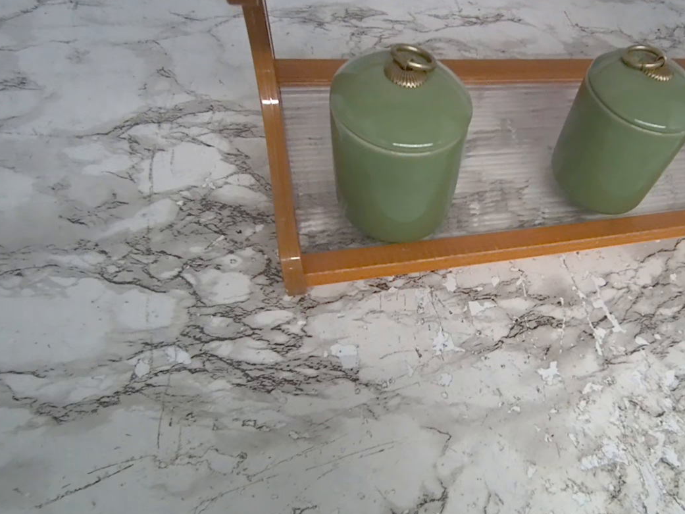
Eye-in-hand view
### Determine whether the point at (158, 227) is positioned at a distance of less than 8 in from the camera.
no

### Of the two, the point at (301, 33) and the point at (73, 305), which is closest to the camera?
point at (73, 305)

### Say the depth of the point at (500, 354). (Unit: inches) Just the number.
10.0

